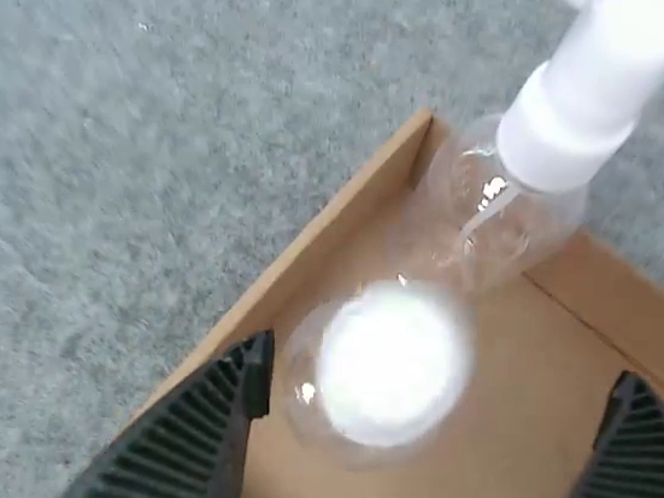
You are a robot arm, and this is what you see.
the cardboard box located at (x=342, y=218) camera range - 0.193 meters
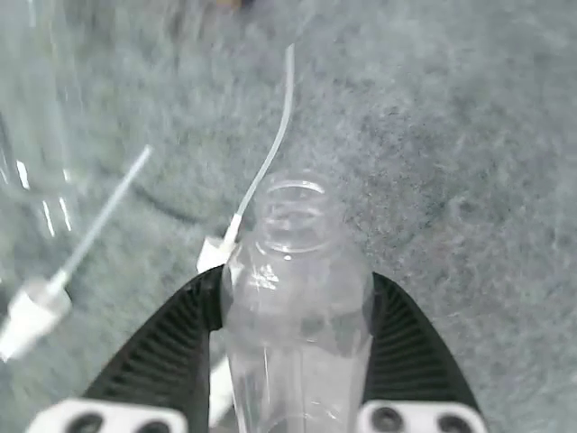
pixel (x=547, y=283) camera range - 0.241 meters
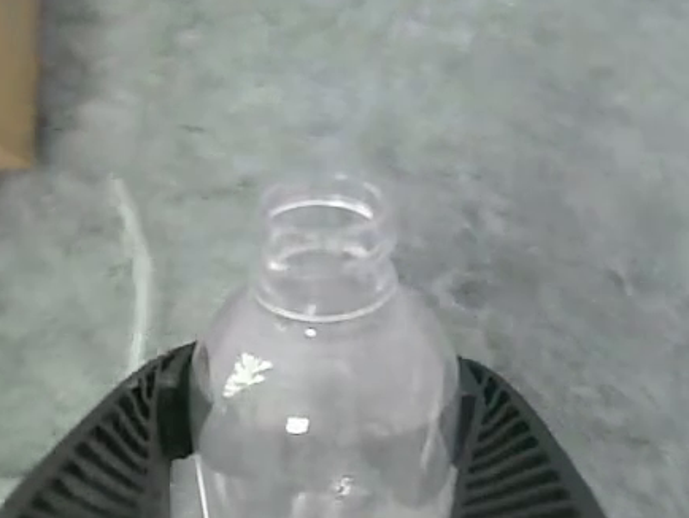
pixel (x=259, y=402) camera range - 0.117 meters
